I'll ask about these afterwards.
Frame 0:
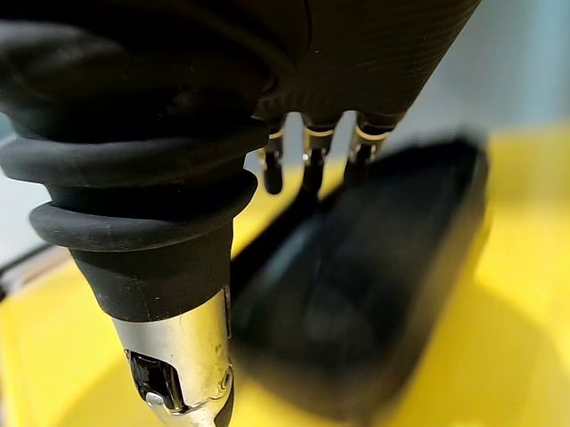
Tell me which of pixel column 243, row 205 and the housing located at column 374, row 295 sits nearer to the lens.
Pixel column 243, row 205 is closer to the camera.
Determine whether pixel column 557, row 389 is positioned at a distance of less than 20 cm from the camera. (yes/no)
Yes.
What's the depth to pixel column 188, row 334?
That's 7.7 cm.
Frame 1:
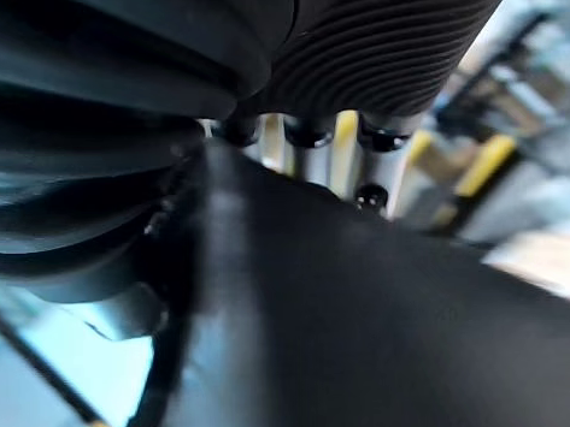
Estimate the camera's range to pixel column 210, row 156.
It's about 9.8 cm away.
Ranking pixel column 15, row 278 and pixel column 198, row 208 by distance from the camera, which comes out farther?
Pixel column 198, row 208 sits farther back.
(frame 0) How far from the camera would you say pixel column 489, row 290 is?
Approximately 15.1 cm.
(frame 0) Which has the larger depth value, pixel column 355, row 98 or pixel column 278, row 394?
Farther: pixel column 278, row 394
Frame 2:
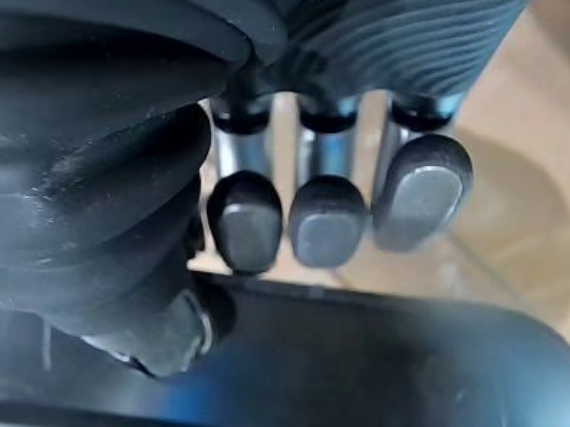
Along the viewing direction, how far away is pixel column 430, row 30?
Around 7.8 cm.
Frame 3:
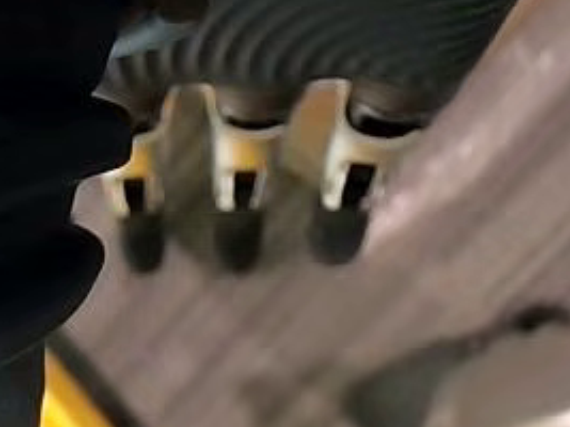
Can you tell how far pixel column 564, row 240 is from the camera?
The camera is 57.6 cm from pixel column 564, row 240.
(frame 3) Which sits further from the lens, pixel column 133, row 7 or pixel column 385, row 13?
The farther one is pixel column 385, row 13.
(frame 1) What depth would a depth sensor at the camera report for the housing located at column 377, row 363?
It's about 6.5 cm away.
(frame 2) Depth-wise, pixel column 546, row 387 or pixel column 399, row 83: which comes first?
Should be pixel column 399, row 83.
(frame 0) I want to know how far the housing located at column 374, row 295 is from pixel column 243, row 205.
Roughly 13.6 cm in a straight line.
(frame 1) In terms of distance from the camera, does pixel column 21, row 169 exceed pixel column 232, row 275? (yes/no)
No.
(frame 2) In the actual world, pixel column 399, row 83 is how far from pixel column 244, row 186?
Estimated: 4.2 cm.
